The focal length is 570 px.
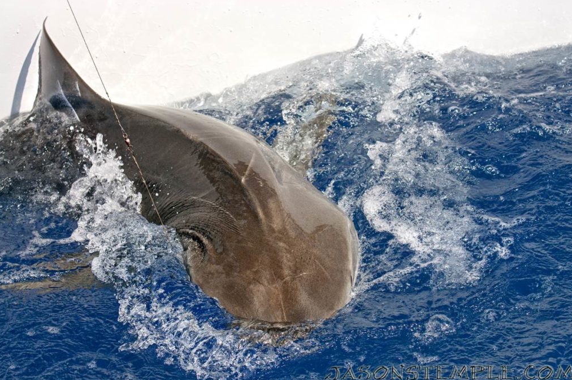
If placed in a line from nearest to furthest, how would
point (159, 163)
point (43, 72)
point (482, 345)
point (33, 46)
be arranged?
1. point (482, 345)
2. point (159, 163)
3. point (43, 72)
4. point (33, 46)

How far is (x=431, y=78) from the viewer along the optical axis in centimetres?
795

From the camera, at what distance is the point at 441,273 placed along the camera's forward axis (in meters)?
5.27

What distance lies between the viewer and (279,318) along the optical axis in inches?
171

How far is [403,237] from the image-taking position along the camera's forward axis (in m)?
5.73

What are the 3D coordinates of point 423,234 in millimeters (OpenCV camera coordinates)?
(1373, 448, 5709)

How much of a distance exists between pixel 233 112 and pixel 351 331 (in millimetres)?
4125

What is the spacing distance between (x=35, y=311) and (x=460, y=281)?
3.82 meters

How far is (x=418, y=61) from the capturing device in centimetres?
834

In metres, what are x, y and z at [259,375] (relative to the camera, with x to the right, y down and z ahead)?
(-0.21, 1.44, 4.45)

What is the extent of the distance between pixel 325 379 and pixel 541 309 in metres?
1.97

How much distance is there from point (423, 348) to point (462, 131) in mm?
3389

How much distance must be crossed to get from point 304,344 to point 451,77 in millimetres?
4968

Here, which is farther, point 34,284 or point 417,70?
point 417,70

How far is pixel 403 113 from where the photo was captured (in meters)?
7.43

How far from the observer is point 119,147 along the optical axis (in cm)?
572

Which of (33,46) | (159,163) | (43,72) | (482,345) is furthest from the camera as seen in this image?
(33,46)

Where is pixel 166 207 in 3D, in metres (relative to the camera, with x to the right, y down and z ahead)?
(-1.14, 0.16, 5.44)

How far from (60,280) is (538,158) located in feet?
17.3

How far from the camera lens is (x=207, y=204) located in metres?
5.03

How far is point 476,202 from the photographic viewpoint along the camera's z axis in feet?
19.8

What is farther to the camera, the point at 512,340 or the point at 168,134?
the point at 168,134

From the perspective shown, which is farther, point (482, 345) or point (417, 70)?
point (417, 70)
